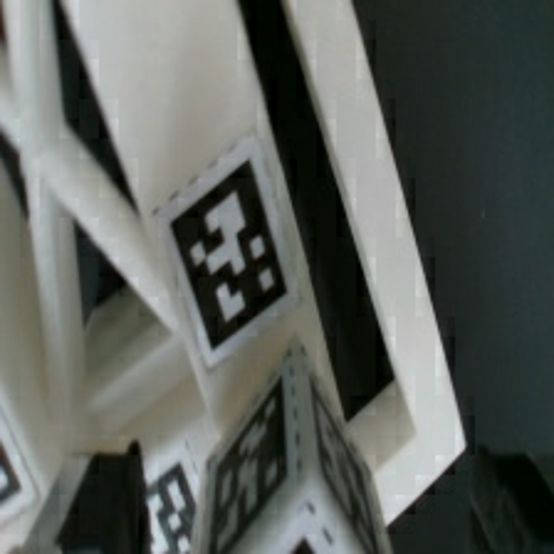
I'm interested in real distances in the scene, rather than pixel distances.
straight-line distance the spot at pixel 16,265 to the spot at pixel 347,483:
8.6 centimeters
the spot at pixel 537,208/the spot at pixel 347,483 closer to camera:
The spot at pixel 347,483
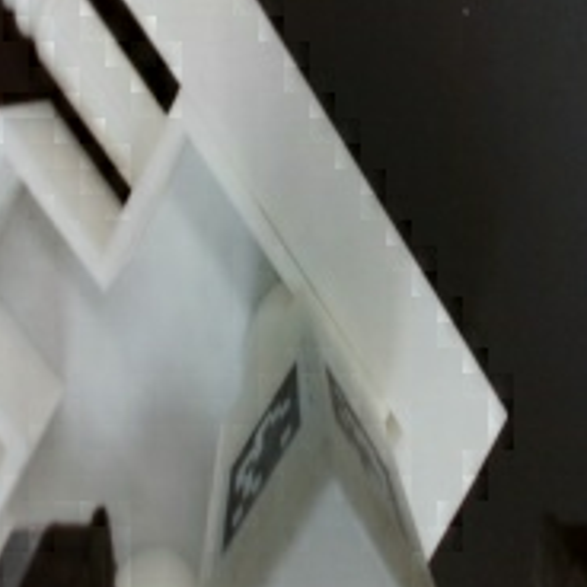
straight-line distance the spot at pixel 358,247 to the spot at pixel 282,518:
6.1 centimeters
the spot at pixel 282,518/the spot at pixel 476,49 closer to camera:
The spot at pixel 282,518
